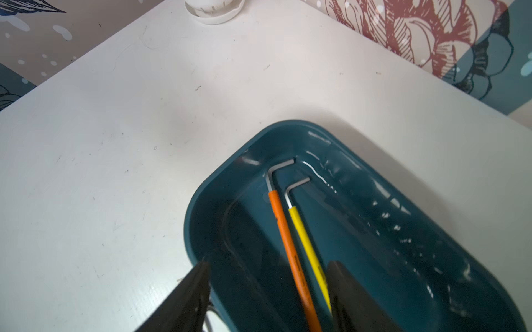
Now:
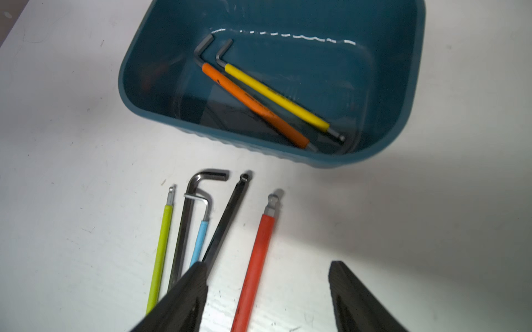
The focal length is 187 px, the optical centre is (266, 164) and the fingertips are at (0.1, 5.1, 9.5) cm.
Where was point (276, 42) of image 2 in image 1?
[352, 220]
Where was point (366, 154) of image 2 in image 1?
out of view
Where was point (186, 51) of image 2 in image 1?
[264, 161]
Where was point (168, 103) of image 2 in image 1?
[222, 207]
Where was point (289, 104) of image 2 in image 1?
[330, 298]
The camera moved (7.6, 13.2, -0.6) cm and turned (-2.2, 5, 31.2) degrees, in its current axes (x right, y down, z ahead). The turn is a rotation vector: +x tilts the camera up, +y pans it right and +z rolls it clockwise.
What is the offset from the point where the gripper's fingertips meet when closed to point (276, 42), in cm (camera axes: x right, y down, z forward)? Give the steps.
Match in image 1: (352, 220)
Lens distortion: small, but non-square pixels can throw off triangulation
Estimated depth ≈ 22.4 cm
Right of the camera ≈ 1.2 cm
Down from the camera ≈ -13.7 cm
Offset = (right, down, depth) - fingertips = (1.2, -13.7, 22.4) - (0.1, 5.1, 9.5) = (1.1, -18.8, 12.9) cm
Would the fingertips close on that exact spot? no
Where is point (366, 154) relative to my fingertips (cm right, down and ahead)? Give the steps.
Match in image 1: out of view, so can't triangulate
Estimated depth ≈ 11.9 cm
Right of the camera = (x - centre x) * depth / focal length = (366 - 266) * 11.9 / 187 = 6.4 cm
Down from the camera = (y - centre y) * depth / focal length = (154 - 164) * 11.9 / 187 = -0.6 cm
Offset = (right, down, depth) - fingertips = (6.4, -0.6, 11.9) - (0.1, 5.1, 9.5) = (6.3, -5.7, 2.4) cm
Would the fingertips close on that exact spot? no
